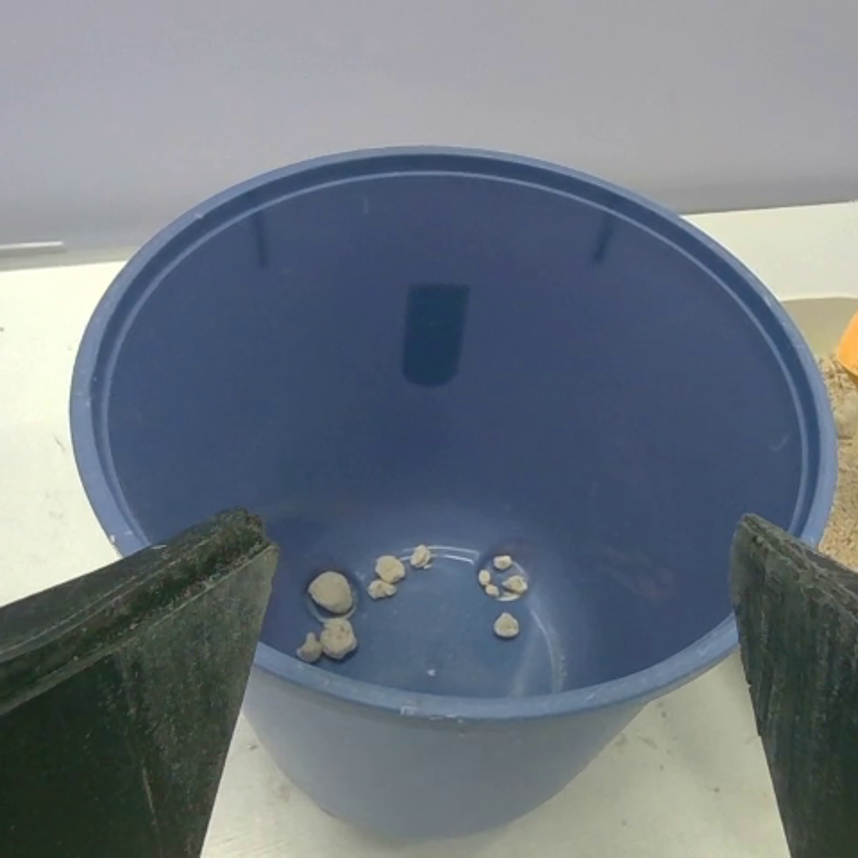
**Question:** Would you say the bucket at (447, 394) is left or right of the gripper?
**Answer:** Left, no doubt.

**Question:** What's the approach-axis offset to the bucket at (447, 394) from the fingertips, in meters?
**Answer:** Around 0.210 m forward.

